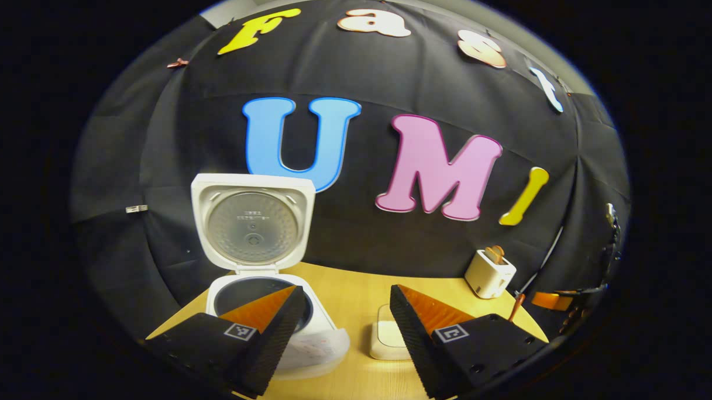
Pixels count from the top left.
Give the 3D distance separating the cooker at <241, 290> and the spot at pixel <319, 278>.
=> 0.341 m
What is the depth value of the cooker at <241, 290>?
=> 0.326 m
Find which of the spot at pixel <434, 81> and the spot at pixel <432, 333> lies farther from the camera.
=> The spot at pixel <434, 81>
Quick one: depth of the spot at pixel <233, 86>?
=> 0.394 m
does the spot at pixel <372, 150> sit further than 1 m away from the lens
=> No
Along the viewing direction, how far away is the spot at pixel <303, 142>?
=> 0.469 m
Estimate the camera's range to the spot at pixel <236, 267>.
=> 0.343 m
